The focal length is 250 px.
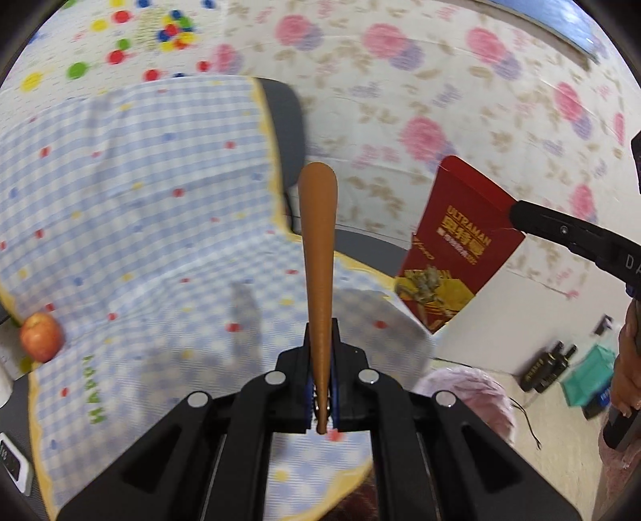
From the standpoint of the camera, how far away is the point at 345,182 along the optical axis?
0.621 metres

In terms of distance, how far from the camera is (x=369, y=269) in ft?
1.304

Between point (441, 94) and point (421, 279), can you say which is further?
point (441, 94)

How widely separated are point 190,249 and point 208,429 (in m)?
0.401

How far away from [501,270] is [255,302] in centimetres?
64.0

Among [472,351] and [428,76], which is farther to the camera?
[472,351]

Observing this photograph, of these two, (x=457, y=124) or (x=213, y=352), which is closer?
(x=213, y=352)

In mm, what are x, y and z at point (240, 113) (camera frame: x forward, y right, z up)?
(381, -150, 296)

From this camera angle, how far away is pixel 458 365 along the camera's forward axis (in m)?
0.769

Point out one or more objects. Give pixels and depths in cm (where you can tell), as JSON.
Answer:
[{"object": "pink-lined trash bin", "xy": [477, 391], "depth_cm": 42.6}, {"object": "red apple", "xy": [41, 337]}, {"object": "teal box", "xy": [593, 379]}]

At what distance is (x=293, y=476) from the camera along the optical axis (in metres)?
0.158

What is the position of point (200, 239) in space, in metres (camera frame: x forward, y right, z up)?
(0.405, -0.215, 0.055)

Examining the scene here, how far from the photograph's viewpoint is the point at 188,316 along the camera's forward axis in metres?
0.278

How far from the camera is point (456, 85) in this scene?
0.382 m

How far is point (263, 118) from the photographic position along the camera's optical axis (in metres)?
0.414

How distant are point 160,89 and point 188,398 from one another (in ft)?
1.502

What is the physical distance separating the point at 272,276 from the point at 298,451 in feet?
0.867

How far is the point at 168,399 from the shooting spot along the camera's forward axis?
0.171 metres
